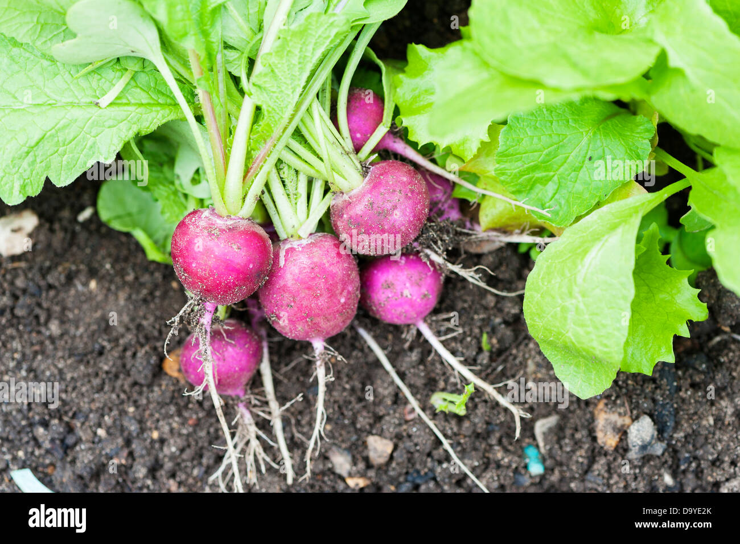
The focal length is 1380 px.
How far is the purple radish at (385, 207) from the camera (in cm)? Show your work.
Endpoints: (329, 208), (429, 208)
Physical span ≈ 2.8 cm
Span in the image = 429 - 329 = 100 px
Distance = focal length · physical span / span in the image = 1380 · 2.8 / 100 = 38.6 cm
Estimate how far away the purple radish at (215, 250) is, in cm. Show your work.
Endpoints: (171, 256), (272, 256)
Physical span ≈ 2.8 cm
Span in the image = 272 - 171 = 101 px
Distance = focal length · physical span / span in the image = 1380 · 2.8 / 101 = 38.3 cm
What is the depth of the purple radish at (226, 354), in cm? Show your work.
Endpoints: (179, 356), (261, 356)
Physical span ≈ 2.4 cm
Span in the image = 261 - 179 = 82 px
Distance = focal length · physical span / span in the image = 1380 · 2.4 / 82 = 40.4 cm
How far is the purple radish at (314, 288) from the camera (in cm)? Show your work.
Endpoints: (312, 233), (313, 343)
Physical span ≈ 3.1 cm
Span in the image = √((313 - 312)² + (343 - 233)²) = 110 px
Distance = focal length · physical span / span in the image = 1380 · 3.1 / 110 = 38.9 cm
